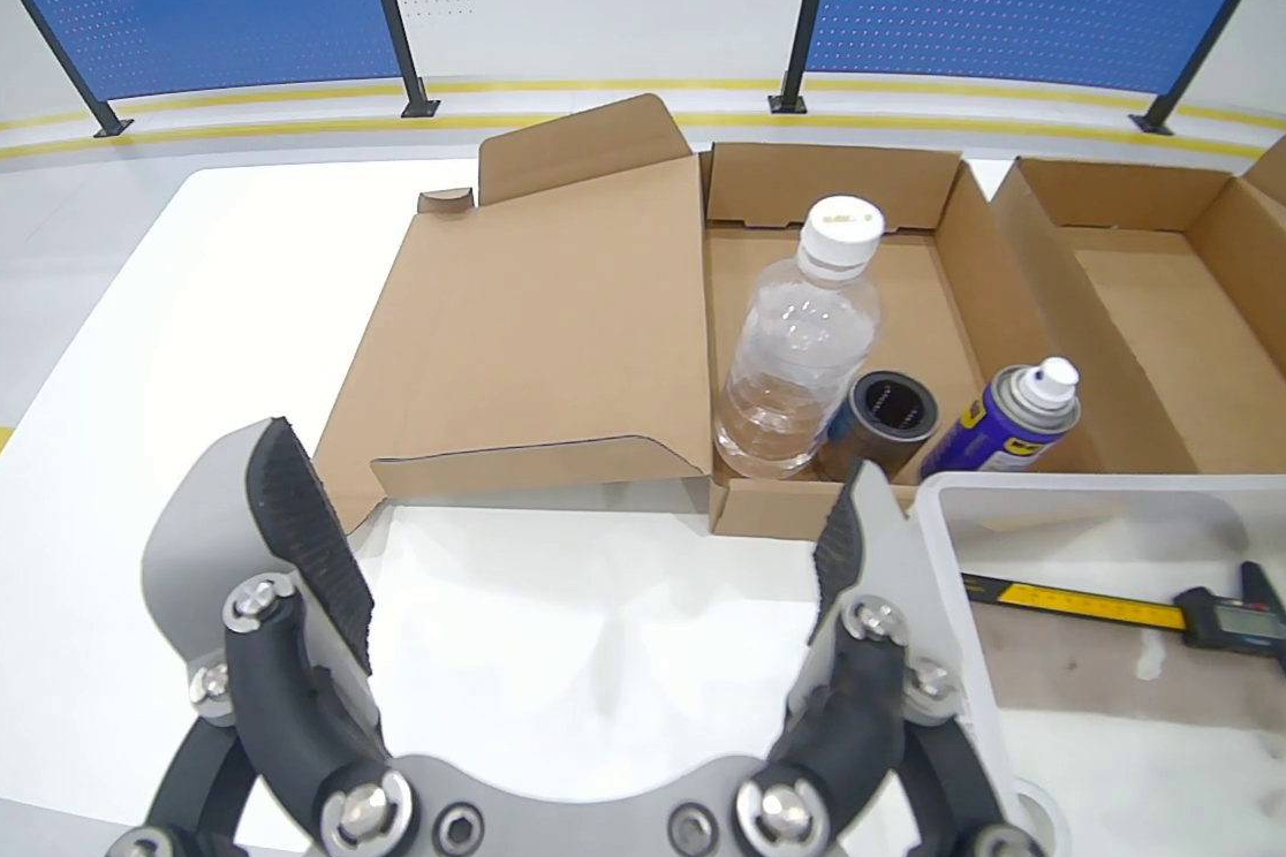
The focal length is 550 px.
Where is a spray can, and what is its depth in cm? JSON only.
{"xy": [1024, 410], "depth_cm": 27.3}
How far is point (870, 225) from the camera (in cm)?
22.2
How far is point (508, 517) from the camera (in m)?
0.360
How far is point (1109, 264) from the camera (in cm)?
45.6
